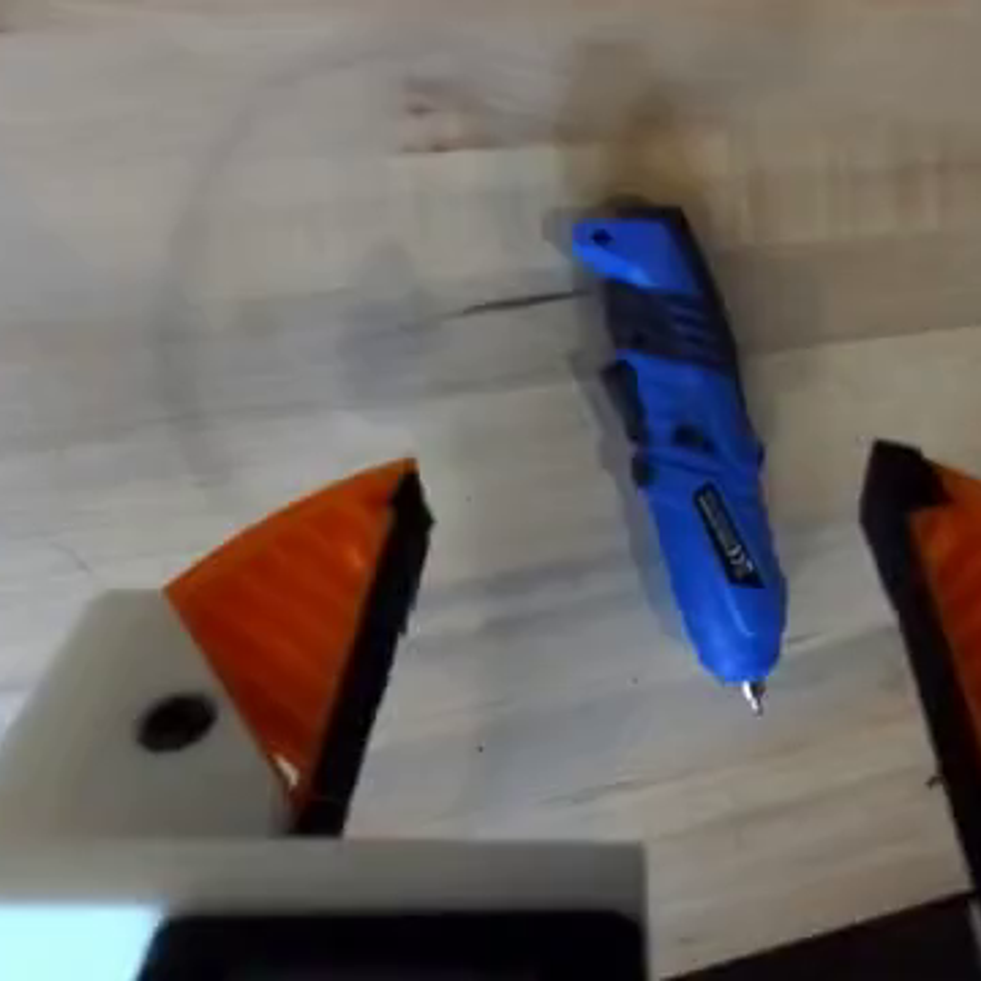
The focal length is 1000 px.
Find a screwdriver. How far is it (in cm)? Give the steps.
Location: (674, 448)
Endpoints: (630, 471), (759, 436)
Apparent size = √((759 - 630)² + (471 - 436)²) = 134 px
Physical size ≈ 5.4 cm
Distance = focal length × physical size / apparent size = 1000 × 5.4 / 134 = 40.3 cm
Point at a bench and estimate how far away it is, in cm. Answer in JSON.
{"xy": [69, 222], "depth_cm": 34.0}
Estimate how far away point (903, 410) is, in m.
0.449
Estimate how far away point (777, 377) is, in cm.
42.8
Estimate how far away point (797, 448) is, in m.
0.437
